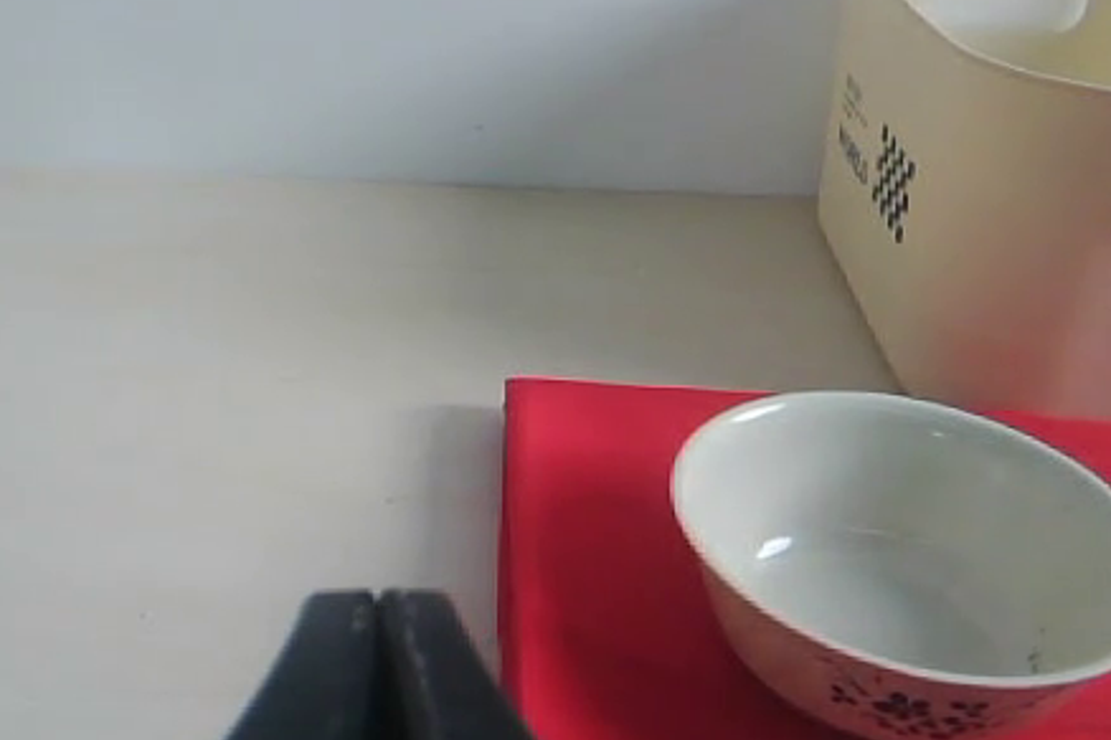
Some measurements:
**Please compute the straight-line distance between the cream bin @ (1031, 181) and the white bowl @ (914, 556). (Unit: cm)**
10.9 cm

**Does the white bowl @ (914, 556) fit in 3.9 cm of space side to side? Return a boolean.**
False

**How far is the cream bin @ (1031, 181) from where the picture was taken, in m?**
0.334 m

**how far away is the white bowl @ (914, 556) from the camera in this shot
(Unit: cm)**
30.3 cm

